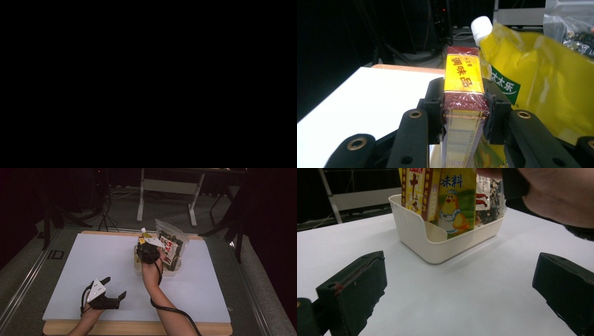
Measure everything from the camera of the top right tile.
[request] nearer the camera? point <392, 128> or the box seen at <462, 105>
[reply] That would be the box seen at <462, 105>.
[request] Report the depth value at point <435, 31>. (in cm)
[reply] Close to 145.6 centimetres.
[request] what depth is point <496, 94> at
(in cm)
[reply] Depth: 8.4 centimetres.
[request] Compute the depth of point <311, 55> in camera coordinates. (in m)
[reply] Point <311, 55> sits about 0.901 metres away.
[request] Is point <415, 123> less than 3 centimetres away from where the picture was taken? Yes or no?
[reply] no
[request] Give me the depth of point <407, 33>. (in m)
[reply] 1.360 metres from the camera.
